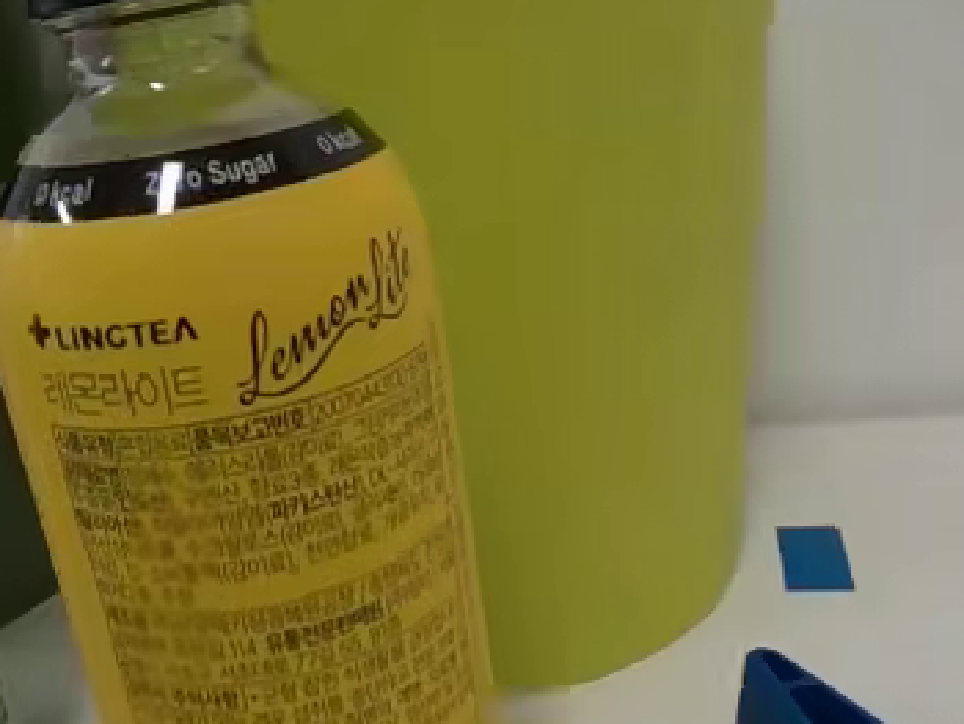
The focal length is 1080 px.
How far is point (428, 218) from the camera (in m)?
0.24
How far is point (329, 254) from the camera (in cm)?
12.9
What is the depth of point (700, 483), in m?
0.29
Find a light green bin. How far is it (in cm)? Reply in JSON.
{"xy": [571, 161], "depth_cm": 23.5}
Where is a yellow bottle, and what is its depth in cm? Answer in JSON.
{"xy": [254, 543], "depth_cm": 13.4}
